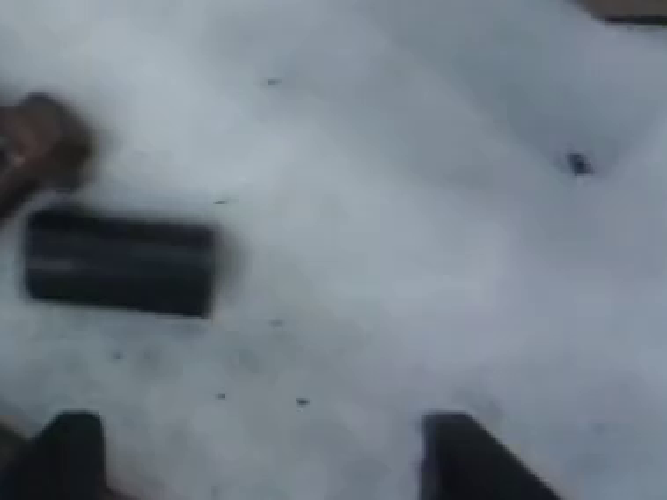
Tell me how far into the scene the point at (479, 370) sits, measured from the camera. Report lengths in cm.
approx. 17.9 centimetres
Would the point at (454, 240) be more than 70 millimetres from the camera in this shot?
yes
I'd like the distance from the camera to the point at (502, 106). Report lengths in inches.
approx. 6.6 inches
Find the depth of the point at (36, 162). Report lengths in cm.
approx. 15.1 centimetres
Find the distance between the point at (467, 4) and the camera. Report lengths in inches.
approx. 6.4 inches
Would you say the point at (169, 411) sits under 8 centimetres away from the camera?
no
